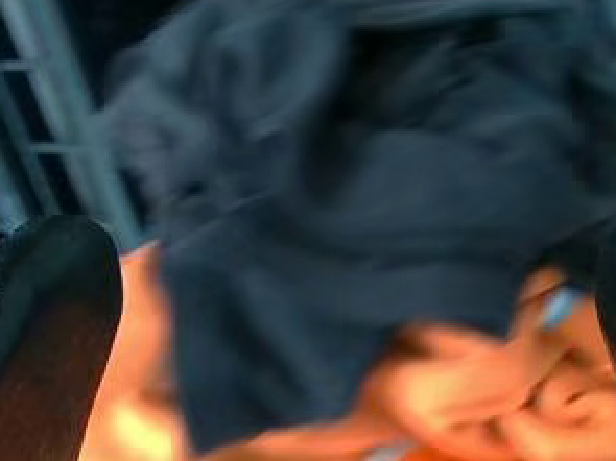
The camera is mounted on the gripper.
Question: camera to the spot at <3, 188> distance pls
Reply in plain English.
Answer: Along the camera's viewing axis, the spot at <3, 188> is 125.7 centimeters out.

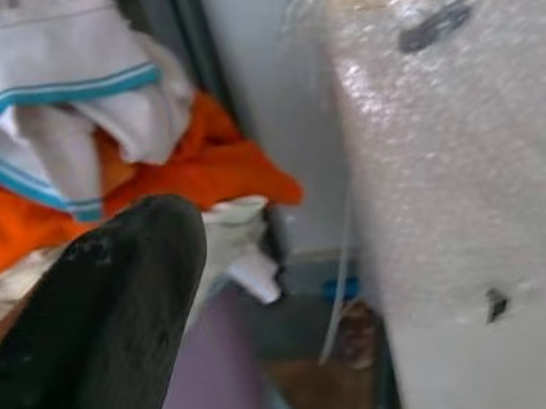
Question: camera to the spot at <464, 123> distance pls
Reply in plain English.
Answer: Along the camera's viewing axis, the spot at <464, 123> is 42.0 centimeters out.

